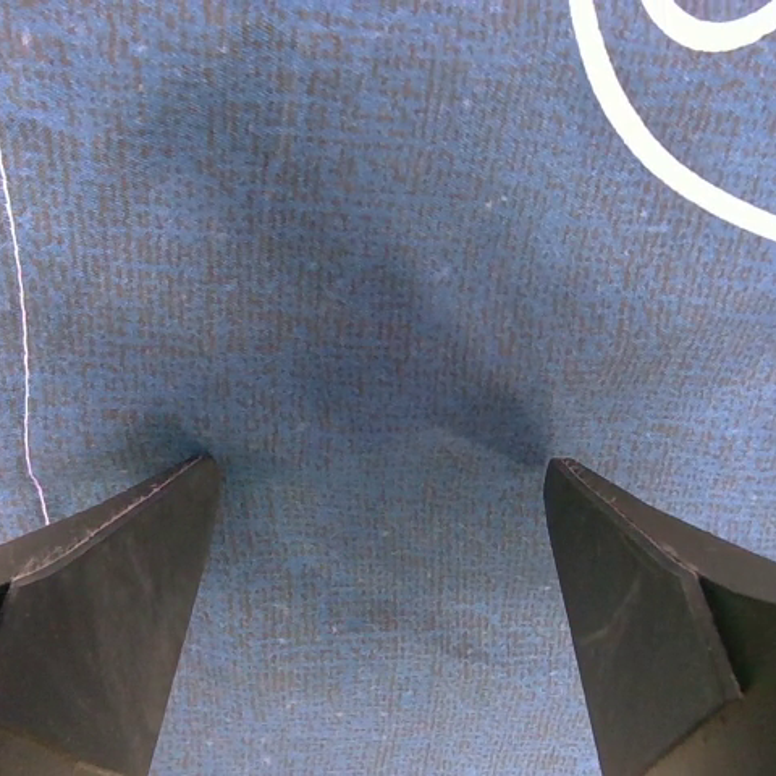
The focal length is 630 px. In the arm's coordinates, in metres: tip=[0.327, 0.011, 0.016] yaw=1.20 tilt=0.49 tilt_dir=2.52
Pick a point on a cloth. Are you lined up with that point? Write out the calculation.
Cloth: pixel (354, 249)
Going straight down, the gripper lands at: (380, 468)
Gap right in the picture ≈ -0.005 m
Gap up in the picture ≈ 0.051 m
Picture right, in the arm's axes = (cos(yaw), sin(yaw)) = (cos(1.20), sin(1.20)) = (0.362, 0.932)
Picture up, in the arm's axes = (-sin(yaw), cos(yaw)) = (-0.932, 0.362)
Move = gap right · picture right + gap up · picture up = -0.005 · (0.362, 0.932) + 0.051 · (-0.932, 0.362) = (-0.049, 0.014) m
Goal = tip + move = (0.327, 0.011) + (-0.049, 0.014) = (0.278, 0.025) m
Length of the move = √((-0.049)² + 0.014²) = 0.051 m
Lined up (within 0.02 m)? 0.051 ≥ 0.02, so no
